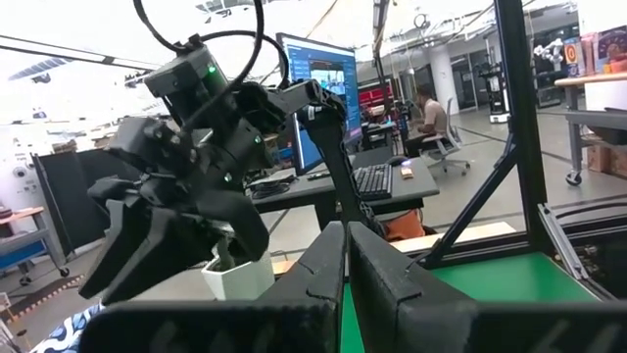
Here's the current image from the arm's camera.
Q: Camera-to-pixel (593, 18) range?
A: Around 310.1 centimeters
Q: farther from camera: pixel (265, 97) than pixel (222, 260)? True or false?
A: False
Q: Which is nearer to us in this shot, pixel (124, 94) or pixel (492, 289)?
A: Pixel (492, 289)
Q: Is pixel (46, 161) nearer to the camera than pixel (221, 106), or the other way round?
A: Pixel (221, 106)
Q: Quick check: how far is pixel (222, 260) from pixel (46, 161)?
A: Around 558.4 centimeters
